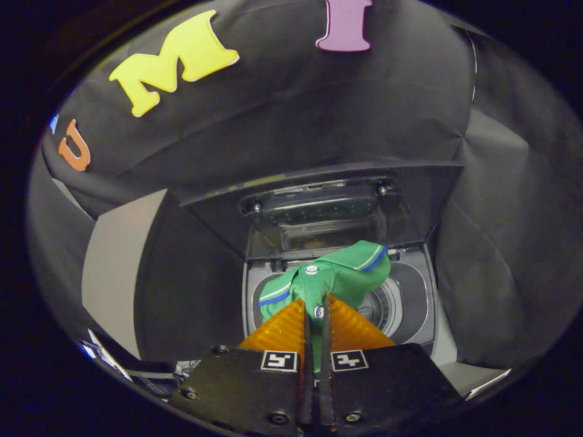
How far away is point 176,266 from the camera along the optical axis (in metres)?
0.263

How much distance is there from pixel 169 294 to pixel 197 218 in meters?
0.141

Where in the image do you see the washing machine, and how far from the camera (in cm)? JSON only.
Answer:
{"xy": [410, 304], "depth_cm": 26.3}

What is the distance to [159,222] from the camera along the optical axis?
247 mm

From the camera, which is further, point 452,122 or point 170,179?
point 170,179

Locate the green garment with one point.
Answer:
(330, 278)

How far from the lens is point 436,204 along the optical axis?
0.723 ft

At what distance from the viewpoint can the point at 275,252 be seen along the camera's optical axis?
1.211 ft

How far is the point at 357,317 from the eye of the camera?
0.332 ft

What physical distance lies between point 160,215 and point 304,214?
22.0 cm

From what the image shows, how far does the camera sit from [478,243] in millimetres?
405

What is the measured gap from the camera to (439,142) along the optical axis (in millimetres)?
433

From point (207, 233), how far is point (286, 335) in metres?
0.319

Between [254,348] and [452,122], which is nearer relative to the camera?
[254,348]

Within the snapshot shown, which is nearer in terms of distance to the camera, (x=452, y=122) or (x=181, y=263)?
(x=181, y=263)

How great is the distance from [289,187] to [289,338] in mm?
175

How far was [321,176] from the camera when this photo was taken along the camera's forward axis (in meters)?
0.201

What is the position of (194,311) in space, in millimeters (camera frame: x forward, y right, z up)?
(262, -171, -175)

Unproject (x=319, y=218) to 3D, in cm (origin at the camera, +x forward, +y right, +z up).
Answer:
(25.0, 3.6, 0.0)
